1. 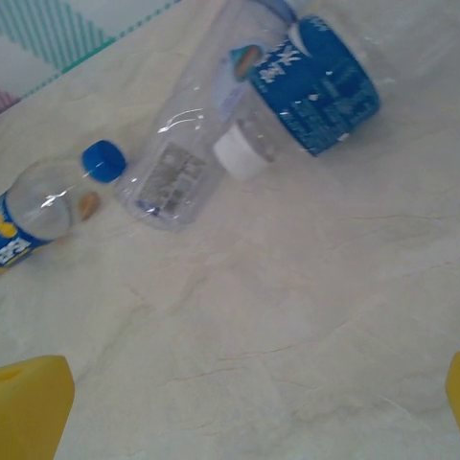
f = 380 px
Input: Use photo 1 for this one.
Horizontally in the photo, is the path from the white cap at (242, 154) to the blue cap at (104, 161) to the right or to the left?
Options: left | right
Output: left
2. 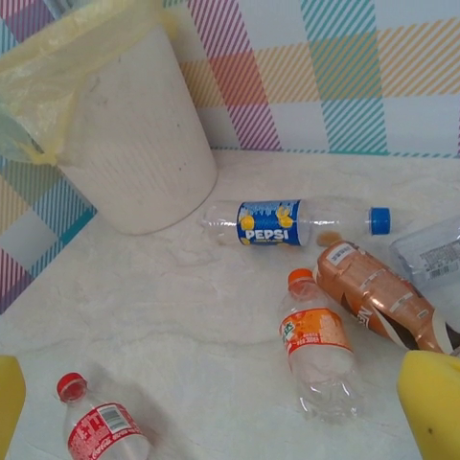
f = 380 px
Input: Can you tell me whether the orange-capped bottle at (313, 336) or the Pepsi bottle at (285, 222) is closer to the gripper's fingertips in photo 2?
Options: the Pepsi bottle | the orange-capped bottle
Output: the orange-capped bottle
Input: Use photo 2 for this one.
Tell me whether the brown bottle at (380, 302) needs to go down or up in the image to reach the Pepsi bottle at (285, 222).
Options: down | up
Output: up
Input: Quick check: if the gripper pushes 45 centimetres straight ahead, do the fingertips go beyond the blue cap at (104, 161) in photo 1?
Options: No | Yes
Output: Yes
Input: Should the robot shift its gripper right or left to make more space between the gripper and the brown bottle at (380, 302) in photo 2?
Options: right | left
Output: left
